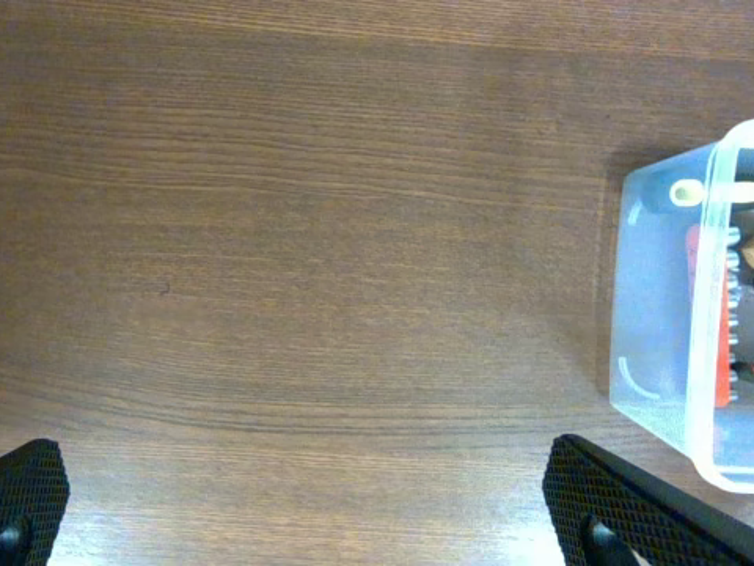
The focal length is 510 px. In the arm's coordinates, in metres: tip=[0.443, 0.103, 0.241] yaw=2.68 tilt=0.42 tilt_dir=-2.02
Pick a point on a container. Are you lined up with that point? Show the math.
Container: at (742, 437)
Going straight down, the gripper lands at: (309, 319)
Offset right in the picture ≈ 0.304 m
Offset up in the picture ≈ -0.079 m
Picture right, in the arm's axes = (cos(yaw), sin(yaw)) = (cos(2.68), sin(2.68)) = (-0.895, 0.445)
Picture up, in the arm's axes = (-sin(yaw), cos(yaw)) = (-0.445, -0.895)
Move = offset right * picture right + offset up * picture up = 0.304 * (-0.895, 0.445) + (-0.079) * (-0.445, -0.895) = (-0.237, 0.206) m
New position = tip + move = (0.443, 0.103) + (-0.237, 0.206) = (0.206, 0.309) m
Length of the move = sqrt((-0.237)^2 + 0.206^2) = 0.314 m
Lined up (within 0.02 m)? 0.314 >= 0.02, so no
